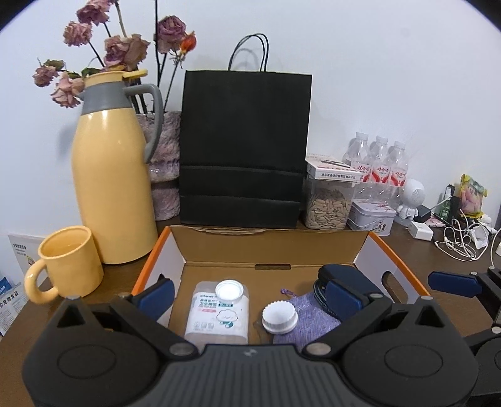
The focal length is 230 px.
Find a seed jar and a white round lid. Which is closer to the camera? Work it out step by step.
Seed jar: at (329, 203), depth ~ 47.5 cm
White round lid: at (279, 316), depth ~ 24.1 cm
Compare the depths: 24.1 < 47.5
Closer: white round lid
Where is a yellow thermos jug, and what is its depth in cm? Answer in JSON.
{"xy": [110, 175], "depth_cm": 29.1}
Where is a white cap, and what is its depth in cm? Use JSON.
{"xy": [229, 291], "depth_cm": 24.1}
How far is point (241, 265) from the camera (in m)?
0.365
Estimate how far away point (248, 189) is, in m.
0.469
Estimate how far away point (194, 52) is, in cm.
42.5
